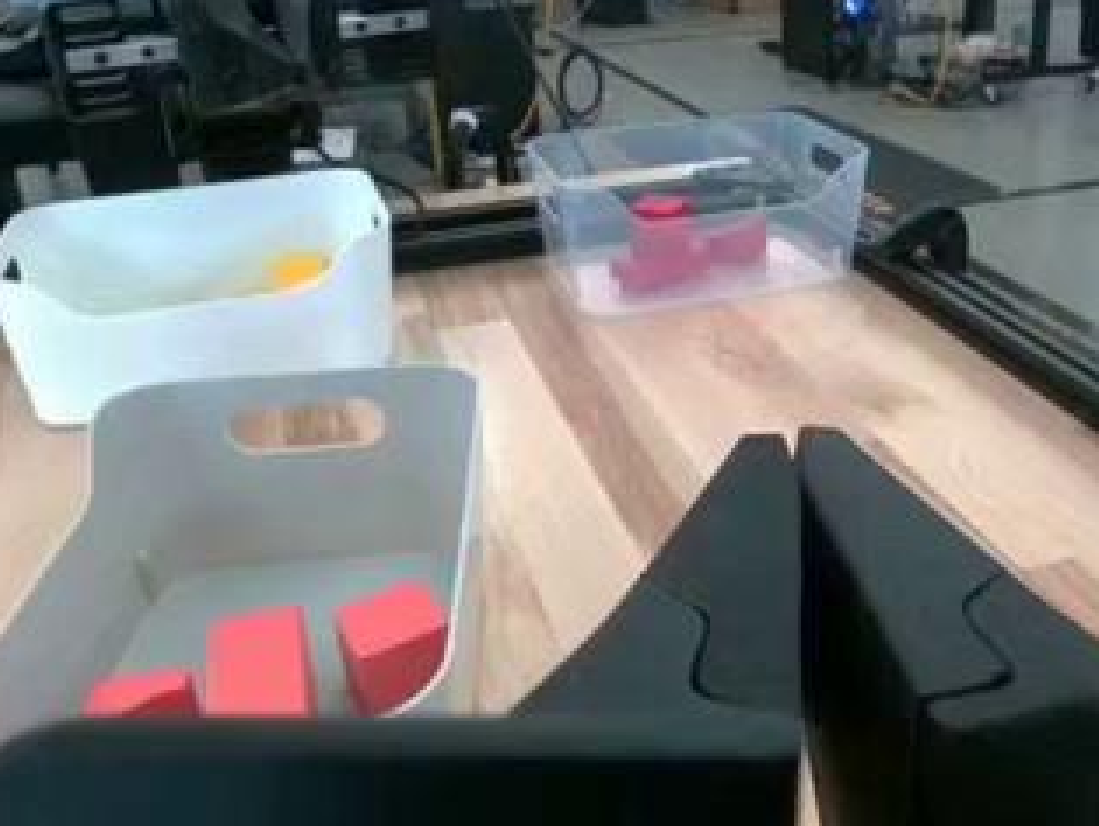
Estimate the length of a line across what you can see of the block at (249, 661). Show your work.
Physical size ≈ 3.2 cm
Edges: (208, 661), (309, 661)
Apparent size = 309 − 208 = 101 px
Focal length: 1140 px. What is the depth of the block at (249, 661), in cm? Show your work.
Distance = focal length × physical size / apparent size = 1140 × 3.2 / 101 = 36.1 cm
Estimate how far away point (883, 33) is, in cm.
496.5
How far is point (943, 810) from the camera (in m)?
0.058
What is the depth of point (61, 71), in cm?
50.9
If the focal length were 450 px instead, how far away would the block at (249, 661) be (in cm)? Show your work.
Distance = focal length × physical size / apparent size = 450 × 3.2 / 101 = 14.3 cm
